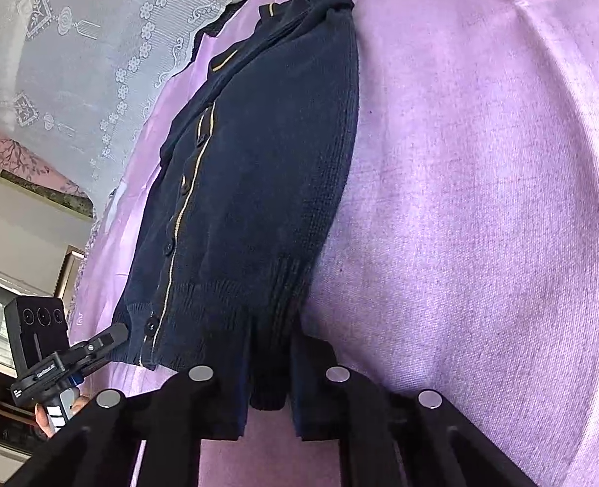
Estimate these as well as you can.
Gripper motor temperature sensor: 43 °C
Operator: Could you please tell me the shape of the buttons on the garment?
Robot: Small and round
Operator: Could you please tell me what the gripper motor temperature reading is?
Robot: 43 °C
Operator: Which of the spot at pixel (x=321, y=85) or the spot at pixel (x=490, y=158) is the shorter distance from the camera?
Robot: The spot at pixel (x=490, y=158), I think.
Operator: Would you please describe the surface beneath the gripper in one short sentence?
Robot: It is a slightly wrinkled, pinkish-purple cloth.
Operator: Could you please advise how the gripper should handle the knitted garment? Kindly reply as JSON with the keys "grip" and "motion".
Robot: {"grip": "gentle but secure, taking care not to snag the knit or pull on the buttons", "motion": "lift slowly and smoothly to avoid stretching the fabric"}
